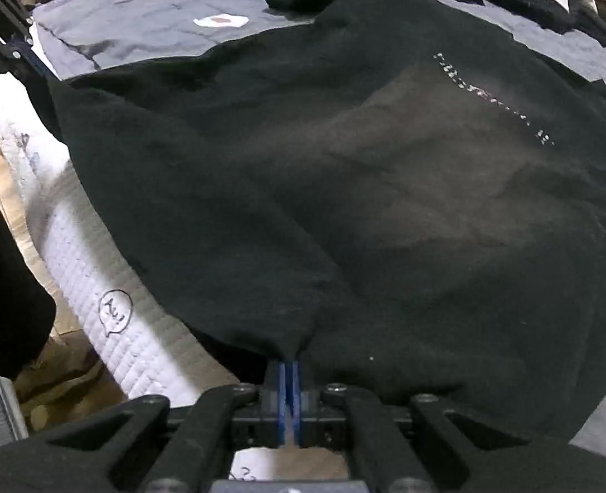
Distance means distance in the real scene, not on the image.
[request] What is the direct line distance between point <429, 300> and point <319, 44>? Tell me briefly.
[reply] Just about 31.4 cm.
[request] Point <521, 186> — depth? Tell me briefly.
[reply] About 31.8 cm from the camera.
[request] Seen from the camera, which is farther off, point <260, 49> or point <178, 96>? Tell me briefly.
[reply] Point <260, 49>, by depth.
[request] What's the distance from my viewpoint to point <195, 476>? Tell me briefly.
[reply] About 5.8 cm.
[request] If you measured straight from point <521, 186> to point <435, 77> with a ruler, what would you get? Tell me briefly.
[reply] Best guess: 17.7 cm.
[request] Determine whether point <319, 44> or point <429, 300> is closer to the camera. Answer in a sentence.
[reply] Point <429, 300> is nearer the lens.
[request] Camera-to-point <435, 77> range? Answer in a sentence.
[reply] It's roughly 42.3 cm from the lens.
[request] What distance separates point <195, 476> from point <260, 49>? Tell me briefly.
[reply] roughly 42.5 cm
